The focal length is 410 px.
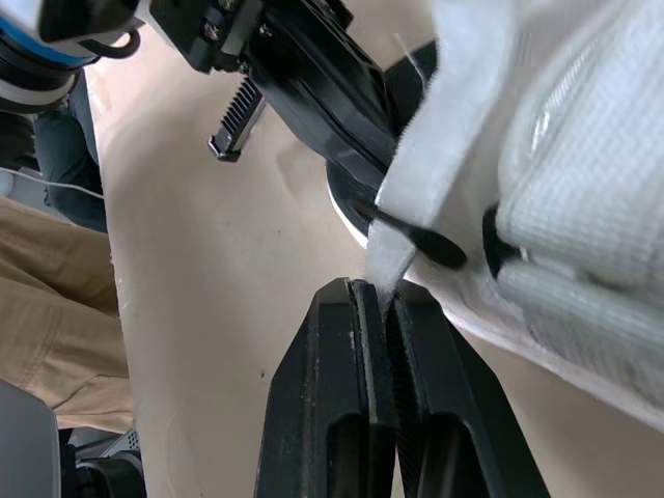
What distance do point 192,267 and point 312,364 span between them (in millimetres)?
146

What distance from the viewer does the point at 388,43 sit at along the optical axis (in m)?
0.181

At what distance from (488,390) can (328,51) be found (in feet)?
0.341

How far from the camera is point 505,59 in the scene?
7.3cm

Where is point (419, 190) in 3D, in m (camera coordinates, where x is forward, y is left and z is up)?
(0.079, -0.017, 0.012)

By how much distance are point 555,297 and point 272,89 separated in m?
0.104

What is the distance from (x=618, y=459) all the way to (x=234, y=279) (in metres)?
0.140

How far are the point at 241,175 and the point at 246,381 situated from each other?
3.91 inches

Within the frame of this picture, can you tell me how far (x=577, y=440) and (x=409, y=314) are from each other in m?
0.055

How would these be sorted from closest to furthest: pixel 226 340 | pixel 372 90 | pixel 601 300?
1. pixel 601 300
2. pixel 372 90
3. pixel 226 340

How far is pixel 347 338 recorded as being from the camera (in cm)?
6.6

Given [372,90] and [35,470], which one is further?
[35,470]

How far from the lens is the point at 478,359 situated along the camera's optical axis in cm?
6.5

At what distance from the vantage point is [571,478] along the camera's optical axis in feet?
0.293

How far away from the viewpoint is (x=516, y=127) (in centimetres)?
7.1

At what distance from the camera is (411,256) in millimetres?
80

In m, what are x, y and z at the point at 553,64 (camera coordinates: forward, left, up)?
(0.070, -0.038, 0.033)

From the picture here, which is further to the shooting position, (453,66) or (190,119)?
(190,119)

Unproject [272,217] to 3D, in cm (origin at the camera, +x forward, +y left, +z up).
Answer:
(17.7, 2.7, 1.5)

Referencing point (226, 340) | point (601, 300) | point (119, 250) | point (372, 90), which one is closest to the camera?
point (601, 300)

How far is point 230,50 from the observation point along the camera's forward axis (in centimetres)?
12.8

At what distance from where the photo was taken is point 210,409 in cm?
15.5

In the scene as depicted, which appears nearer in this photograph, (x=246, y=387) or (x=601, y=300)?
(x=601, y=300)
